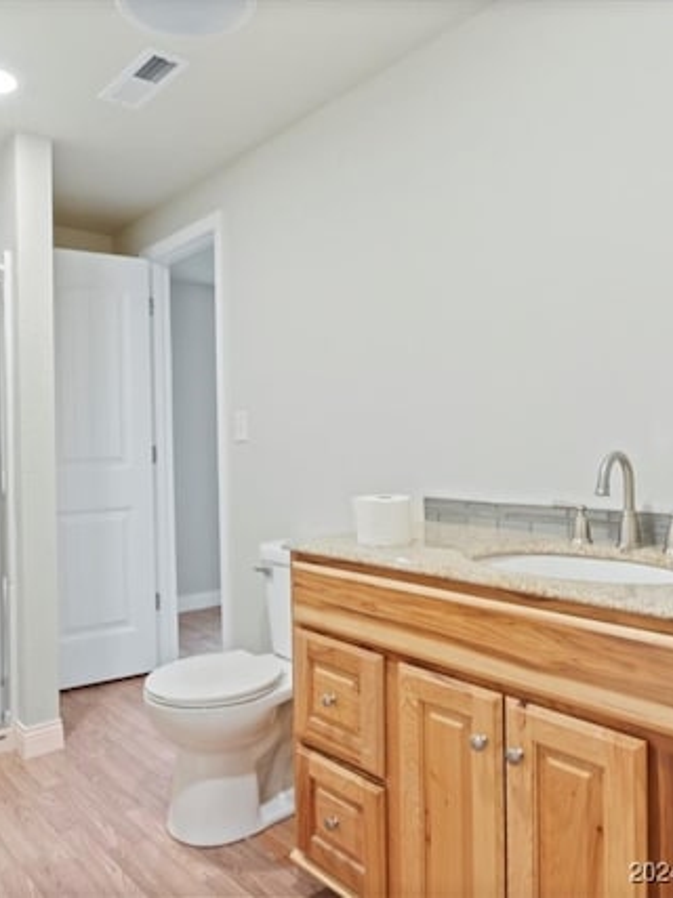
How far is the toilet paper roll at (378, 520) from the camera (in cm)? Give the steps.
Opposite edges: (353, 520), (412, 520)
Physical size ≈ 14.4 cm
Size in pixels = 412 - 353 = 59 px
Focal length ≈ 690 px
Depth = focal length · physical size / size in pixels = 690 · 14.4 / 59 = 168.4 cm
